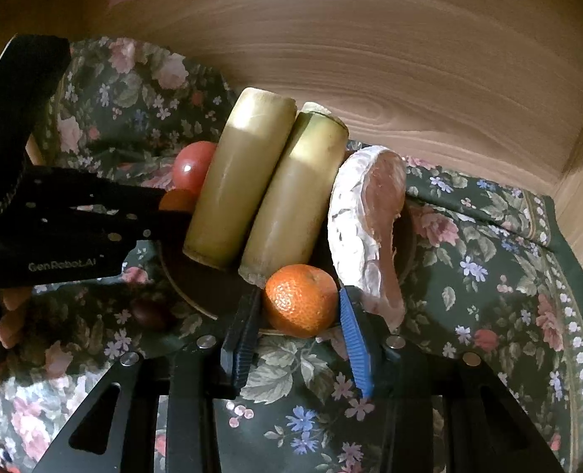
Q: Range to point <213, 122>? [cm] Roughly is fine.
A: 28 cm
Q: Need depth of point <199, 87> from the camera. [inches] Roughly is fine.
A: 10 in
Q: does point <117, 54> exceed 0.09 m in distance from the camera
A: yes
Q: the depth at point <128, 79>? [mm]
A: 208 mm
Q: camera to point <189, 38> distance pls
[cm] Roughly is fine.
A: 25 cm
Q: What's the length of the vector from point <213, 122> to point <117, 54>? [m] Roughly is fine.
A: 0.16 m
